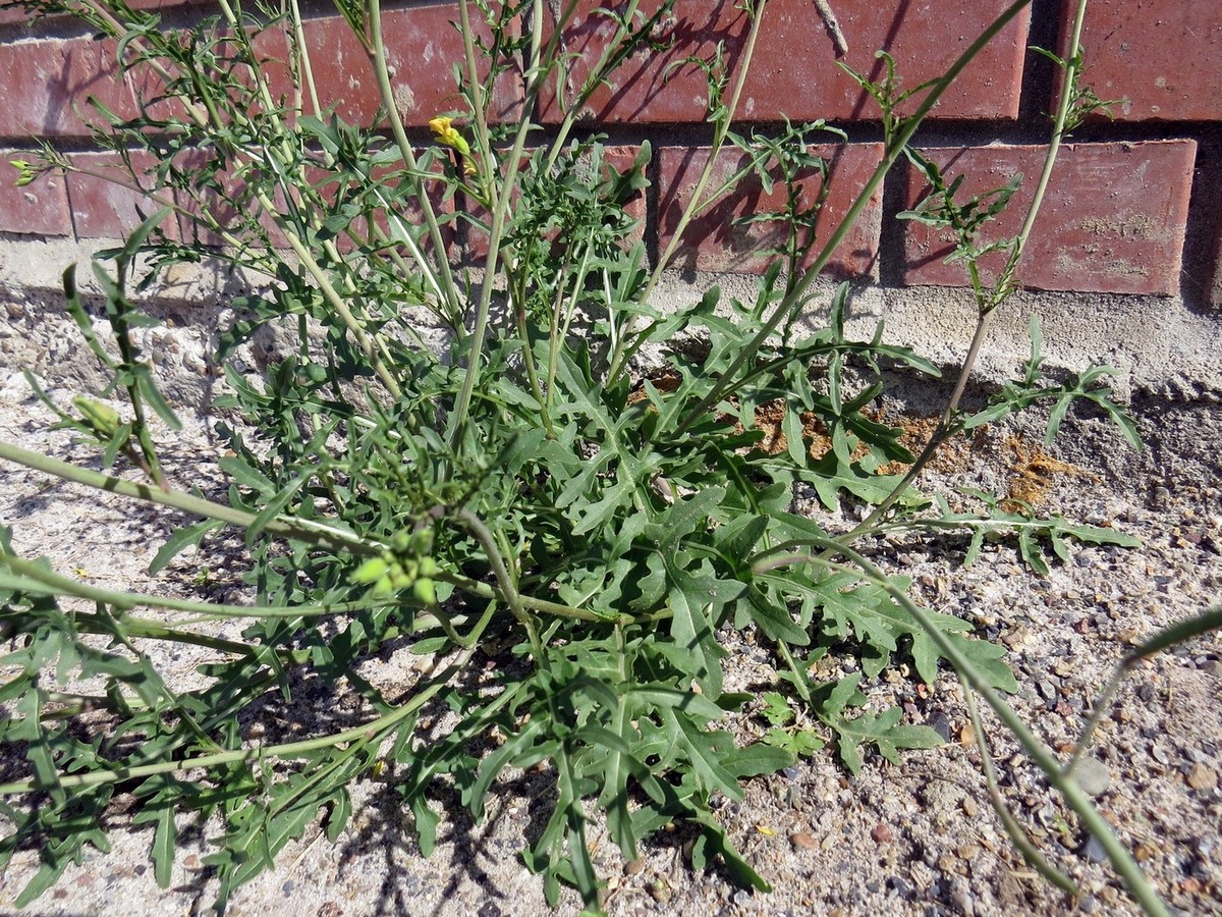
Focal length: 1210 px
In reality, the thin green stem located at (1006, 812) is 3 mm wide.
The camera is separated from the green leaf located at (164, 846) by 439 mm.
